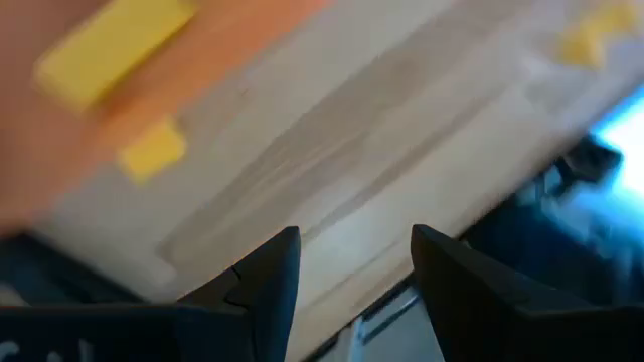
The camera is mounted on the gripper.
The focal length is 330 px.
<question>What distance separates the small yellow block at (151,151) from the spot at pixel (336,48)?</question>
<answer>Looks like 14.0 centimetres.</answer>
<question>What distance separates the spot at pixel (373,311) from the spot at pixel (510,34)?</question>
<answer>Looks like 32.2 centimetres.</answer>
<question>What distance separates the spot at pixel (37,199) from the spot at pixel (606,83)?</question>
<answer>Looks like 56.9 centimetres.</answer>
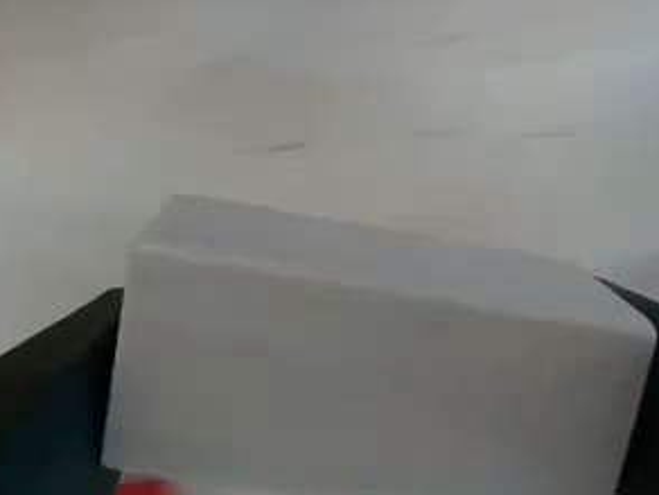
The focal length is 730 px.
<question>What distance separates the spot at pixel (190,39) from the plain tan wood block at (368,369)?</question>
<answer>Looks like 8.5 centimetres.</answer>
<question>What distance separates the spot at pixel (299,91) from the spot at pixel (195,96)?</question>
<answer>Looks like 2.1 centimetres.</answer>
<question>What distance separates the spot at pixel (12,114) from the spot at pixel (337,87)?</question>
<answer>Looks like 6.5 centimetres.</answer>
